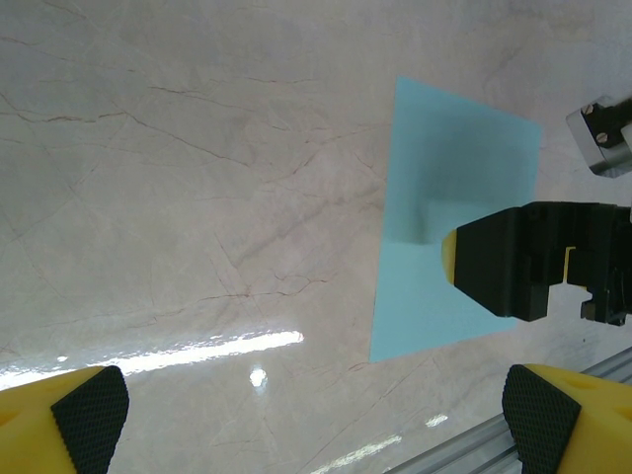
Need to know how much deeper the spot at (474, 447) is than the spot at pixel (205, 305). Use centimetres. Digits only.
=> 16.9
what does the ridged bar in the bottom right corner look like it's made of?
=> It looks like grey metal, possibly aluminium.
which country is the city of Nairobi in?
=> Nairobi is in Kenya.
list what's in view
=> light blue sheet, black and yellow object, yellow and black gripper fingers, metal bar, metal bracket, marbled surface
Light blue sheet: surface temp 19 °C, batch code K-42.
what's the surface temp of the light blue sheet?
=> 19 °C
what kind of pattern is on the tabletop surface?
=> marble-like with thin brownish veins
